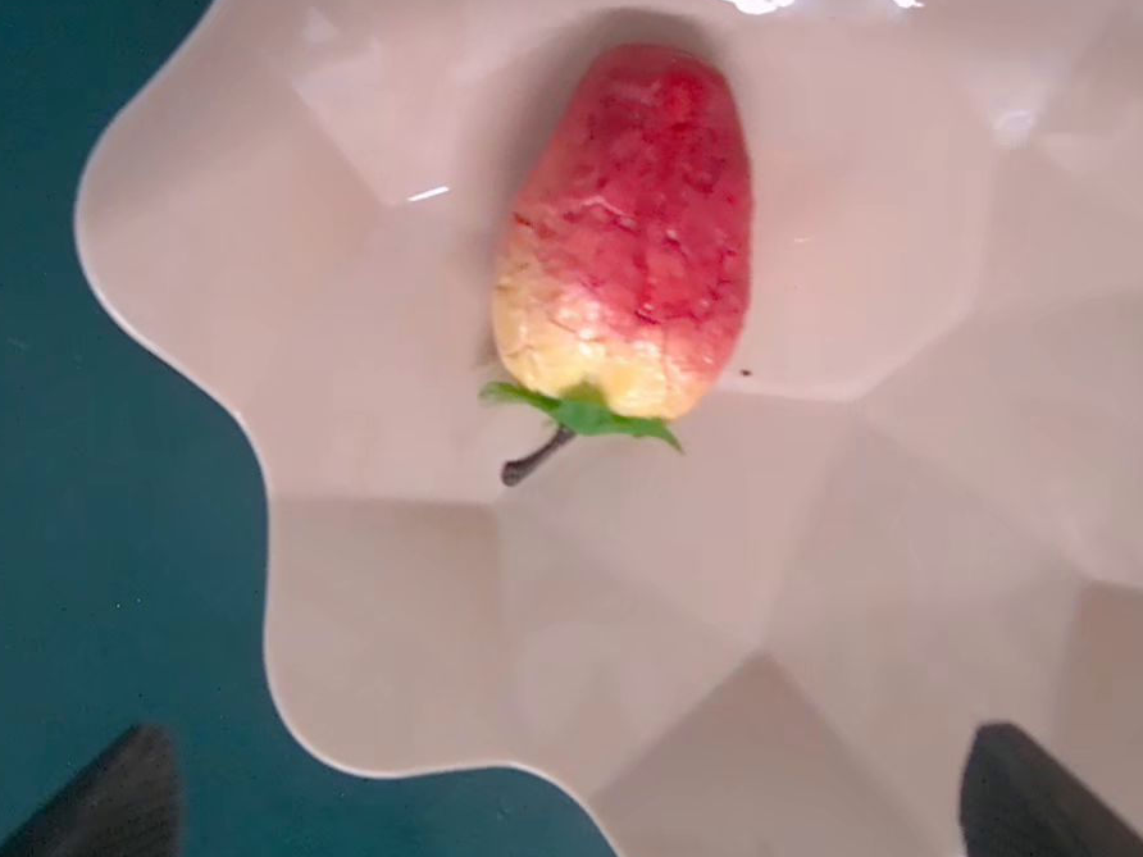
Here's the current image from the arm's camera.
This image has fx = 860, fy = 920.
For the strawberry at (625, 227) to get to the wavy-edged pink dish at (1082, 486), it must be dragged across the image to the right.
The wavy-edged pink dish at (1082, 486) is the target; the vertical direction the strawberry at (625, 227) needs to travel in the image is down.
